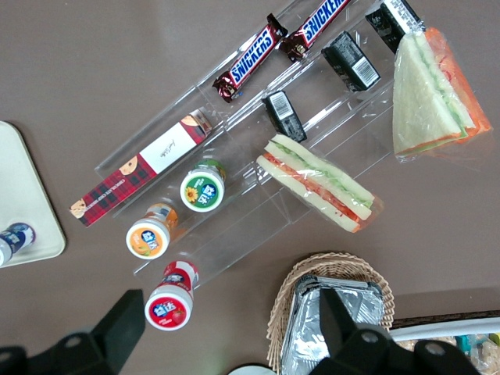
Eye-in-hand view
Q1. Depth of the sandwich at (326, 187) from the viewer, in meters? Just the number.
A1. 0.330

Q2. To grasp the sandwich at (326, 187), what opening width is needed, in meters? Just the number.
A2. 0.050

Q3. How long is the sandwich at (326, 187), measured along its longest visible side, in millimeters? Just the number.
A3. 150

